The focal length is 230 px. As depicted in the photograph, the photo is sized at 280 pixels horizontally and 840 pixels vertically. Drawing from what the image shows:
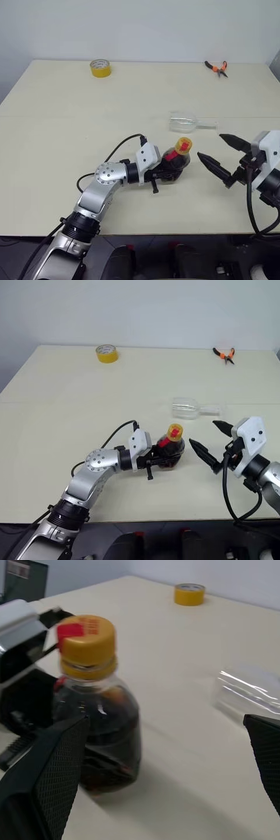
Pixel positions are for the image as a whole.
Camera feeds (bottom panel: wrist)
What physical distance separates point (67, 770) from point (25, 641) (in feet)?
0.38

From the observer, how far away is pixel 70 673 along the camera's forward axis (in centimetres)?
13.1

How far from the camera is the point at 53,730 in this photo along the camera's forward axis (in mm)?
78

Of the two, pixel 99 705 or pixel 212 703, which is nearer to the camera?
pixel 99 705

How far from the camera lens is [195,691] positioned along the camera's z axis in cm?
36.1

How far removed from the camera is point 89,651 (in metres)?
0.12

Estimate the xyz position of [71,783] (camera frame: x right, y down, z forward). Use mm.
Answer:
(-24, 29, 80)

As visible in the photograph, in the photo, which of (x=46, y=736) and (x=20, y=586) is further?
(x=20, y=586)

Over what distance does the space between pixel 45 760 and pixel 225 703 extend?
11.90 inches

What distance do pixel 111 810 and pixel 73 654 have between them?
0.557 feet

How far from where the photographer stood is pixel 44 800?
0.202 ft

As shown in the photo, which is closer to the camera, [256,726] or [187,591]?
[256,726]

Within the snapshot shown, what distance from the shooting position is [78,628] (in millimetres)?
125

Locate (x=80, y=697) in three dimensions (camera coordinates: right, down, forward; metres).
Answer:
(-0.036, -0.002, 0.140)

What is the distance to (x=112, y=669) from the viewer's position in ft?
0.45

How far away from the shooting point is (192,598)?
66.3cm
